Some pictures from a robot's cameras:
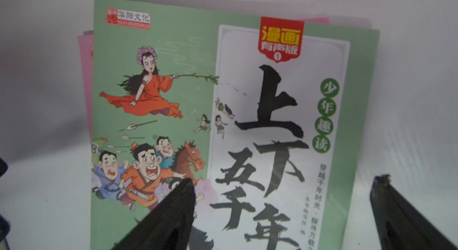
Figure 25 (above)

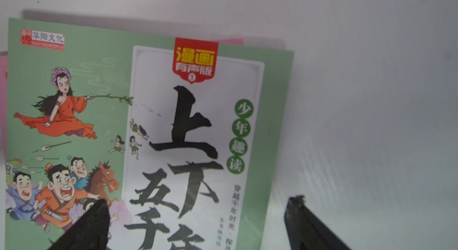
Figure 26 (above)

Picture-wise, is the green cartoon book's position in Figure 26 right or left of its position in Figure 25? Left
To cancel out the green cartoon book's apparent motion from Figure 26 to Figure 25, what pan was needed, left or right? Right
